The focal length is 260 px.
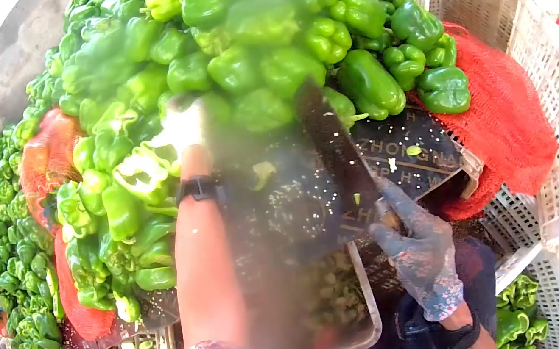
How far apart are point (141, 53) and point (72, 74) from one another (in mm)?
272

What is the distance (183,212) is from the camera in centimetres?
28.4

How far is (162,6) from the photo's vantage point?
0.382 metres

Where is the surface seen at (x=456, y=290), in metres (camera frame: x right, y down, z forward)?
(0.183, 0.111, 0.200)

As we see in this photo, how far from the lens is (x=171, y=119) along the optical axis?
0.394m

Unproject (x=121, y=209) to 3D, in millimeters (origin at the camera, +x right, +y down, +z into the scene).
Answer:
(-273, 55, 390)

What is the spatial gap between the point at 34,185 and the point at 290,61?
73.7cm

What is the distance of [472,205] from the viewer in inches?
16.94

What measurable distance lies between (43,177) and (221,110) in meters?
0.545

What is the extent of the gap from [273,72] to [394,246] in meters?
0.313

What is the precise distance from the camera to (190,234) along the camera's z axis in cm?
26.3

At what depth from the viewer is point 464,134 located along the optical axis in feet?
1.268

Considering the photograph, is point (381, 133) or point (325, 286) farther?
point (325, 286)

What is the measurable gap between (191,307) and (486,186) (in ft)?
1.807

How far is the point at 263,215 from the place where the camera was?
0.430 meters

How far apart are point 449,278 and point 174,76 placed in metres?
0.504

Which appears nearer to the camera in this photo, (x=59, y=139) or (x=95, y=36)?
(x=95, y=36)

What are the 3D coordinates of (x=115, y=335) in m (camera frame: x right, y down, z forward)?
(-0.389, 0.373, 0.437)

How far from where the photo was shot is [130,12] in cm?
45.2

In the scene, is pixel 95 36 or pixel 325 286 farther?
pixel 325 286

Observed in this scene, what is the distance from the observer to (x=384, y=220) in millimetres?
257
